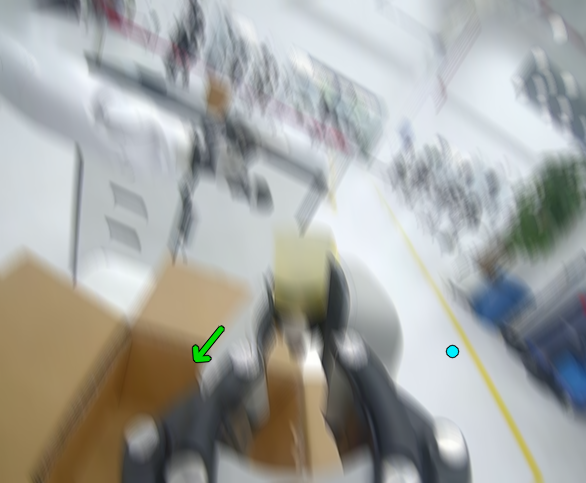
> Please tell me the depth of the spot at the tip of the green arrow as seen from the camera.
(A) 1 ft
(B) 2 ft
A
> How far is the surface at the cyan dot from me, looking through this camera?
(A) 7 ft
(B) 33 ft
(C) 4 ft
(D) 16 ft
A
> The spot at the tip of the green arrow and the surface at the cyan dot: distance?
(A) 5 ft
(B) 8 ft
B
